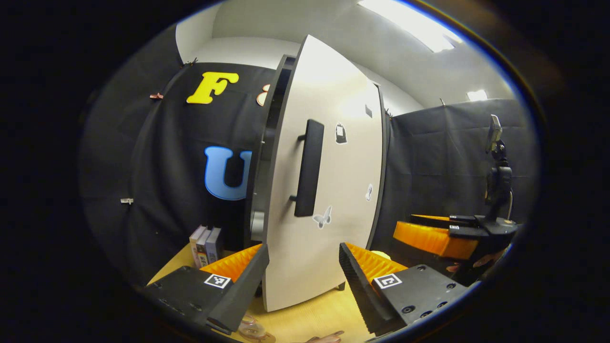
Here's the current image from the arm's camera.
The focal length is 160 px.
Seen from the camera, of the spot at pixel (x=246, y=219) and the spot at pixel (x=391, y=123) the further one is the spot at pixel (x=391, y=123).
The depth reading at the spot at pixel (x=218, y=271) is 7.6cm.
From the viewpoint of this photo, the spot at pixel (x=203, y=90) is 65.2cm away.
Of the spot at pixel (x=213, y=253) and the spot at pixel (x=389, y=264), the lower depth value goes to the spot at pixel (x=389, y=264).
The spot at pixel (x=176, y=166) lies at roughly 61.0cm from the camera.
